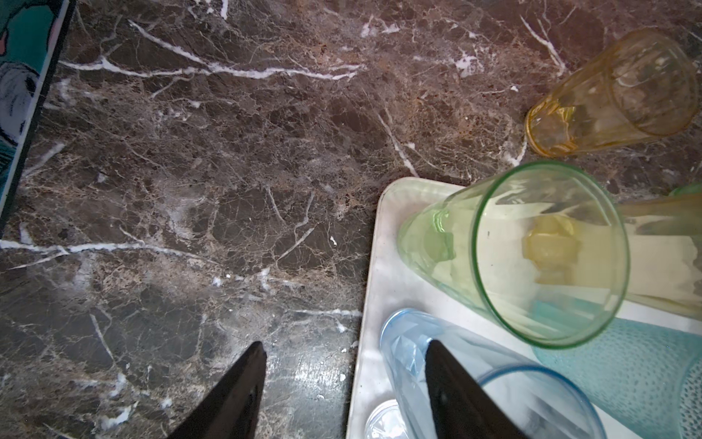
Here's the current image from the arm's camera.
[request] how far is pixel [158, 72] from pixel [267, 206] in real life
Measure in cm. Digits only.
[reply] 16
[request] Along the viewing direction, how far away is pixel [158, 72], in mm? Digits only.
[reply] 235
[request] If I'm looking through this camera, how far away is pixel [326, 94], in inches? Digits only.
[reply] 10
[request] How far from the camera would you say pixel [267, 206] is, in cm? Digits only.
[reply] 24
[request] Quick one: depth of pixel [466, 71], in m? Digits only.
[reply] 0.28
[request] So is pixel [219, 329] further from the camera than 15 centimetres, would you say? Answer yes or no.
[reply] Yes
